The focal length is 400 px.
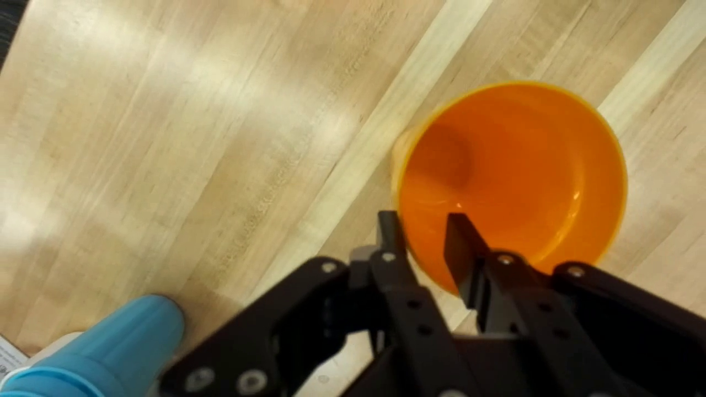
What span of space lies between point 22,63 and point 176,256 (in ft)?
0.620

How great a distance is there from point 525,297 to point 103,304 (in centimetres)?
38.1

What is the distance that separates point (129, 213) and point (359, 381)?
0.319m

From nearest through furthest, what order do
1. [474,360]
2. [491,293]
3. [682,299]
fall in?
[474,360] < [491,293] < [682,299]

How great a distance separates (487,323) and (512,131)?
10.9 centimetres

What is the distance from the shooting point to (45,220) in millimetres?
345

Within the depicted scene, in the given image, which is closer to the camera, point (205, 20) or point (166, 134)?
point (205, 20)

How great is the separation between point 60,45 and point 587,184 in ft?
1.202

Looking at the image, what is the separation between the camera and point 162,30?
0.983ft

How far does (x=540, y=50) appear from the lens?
28.6 centimetres

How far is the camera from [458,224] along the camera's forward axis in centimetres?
15.6

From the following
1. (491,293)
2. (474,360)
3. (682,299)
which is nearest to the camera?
(474,360)

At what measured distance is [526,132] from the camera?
189 mm

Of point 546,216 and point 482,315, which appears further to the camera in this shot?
point 546,216

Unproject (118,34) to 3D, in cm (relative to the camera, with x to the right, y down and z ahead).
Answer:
(-17.6, -12.3, 30.3)

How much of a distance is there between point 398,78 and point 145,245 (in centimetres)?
25.1

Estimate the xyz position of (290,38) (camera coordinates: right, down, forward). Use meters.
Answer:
(-0.046, -0.117, 0.295)

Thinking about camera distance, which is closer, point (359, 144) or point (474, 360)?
point (474, 360)

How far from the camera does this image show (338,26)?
0.291 metres

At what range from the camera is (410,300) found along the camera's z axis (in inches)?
3.83

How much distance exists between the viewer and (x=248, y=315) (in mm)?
97

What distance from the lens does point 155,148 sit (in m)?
0.323

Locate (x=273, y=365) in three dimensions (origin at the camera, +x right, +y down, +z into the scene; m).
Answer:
(-0.017, 0.034, 0.084)
